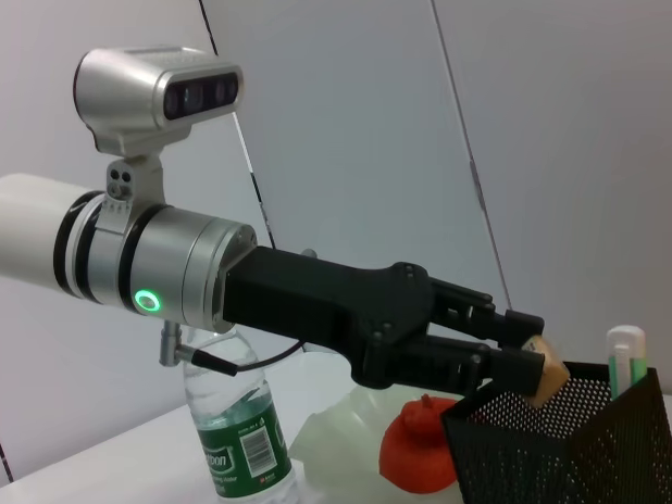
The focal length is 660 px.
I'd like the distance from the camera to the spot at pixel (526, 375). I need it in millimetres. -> 300
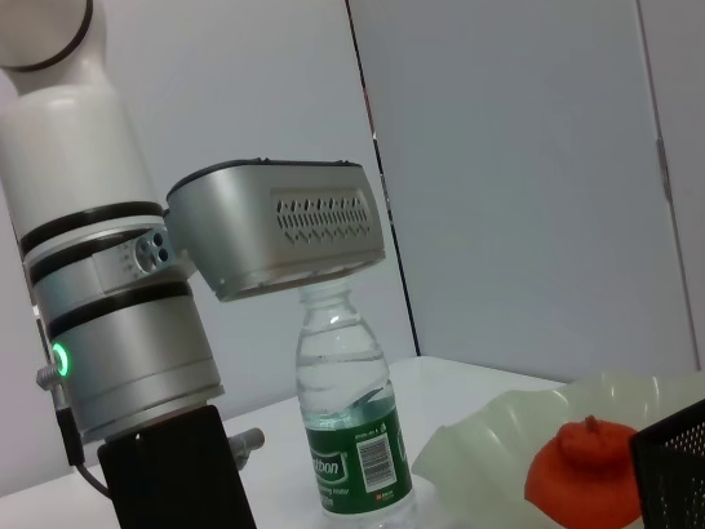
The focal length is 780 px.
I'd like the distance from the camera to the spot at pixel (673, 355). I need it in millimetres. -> 623
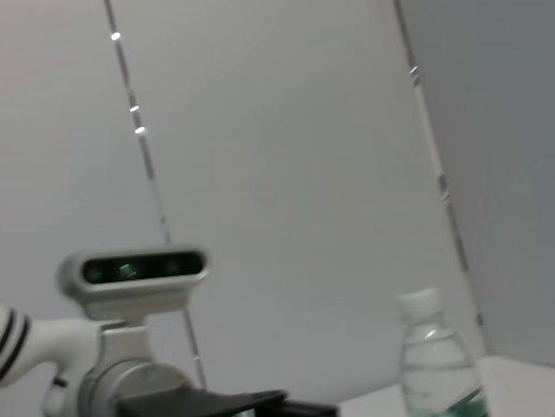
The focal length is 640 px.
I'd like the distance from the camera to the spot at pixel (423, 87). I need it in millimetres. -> 932
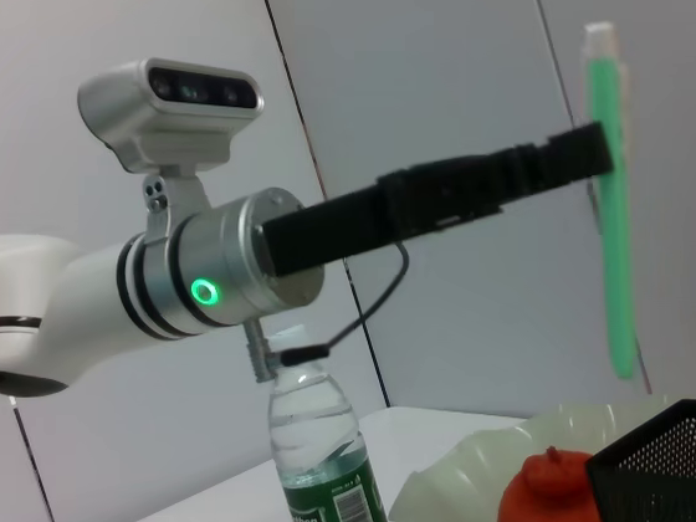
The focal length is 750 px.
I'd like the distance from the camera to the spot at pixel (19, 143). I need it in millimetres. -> 812
